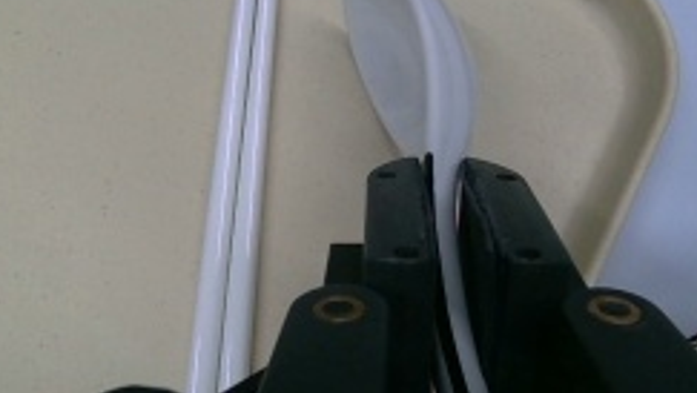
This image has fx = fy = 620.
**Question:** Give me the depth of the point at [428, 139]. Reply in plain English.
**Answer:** 132 millimetres, roughly.

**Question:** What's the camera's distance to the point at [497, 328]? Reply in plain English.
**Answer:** Looks like 81 millimetres.

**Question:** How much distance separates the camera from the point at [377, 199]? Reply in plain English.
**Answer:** It's 98 millimetres away.

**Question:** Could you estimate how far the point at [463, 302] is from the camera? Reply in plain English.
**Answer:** Somewhere near 93 millimetres.

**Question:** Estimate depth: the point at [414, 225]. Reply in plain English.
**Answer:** Maybe 90 millimetres.

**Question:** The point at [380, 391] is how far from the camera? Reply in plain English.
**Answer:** I'd estimate 61 millimetres.

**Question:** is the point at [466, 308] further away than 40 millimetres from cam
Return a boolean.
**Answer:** True

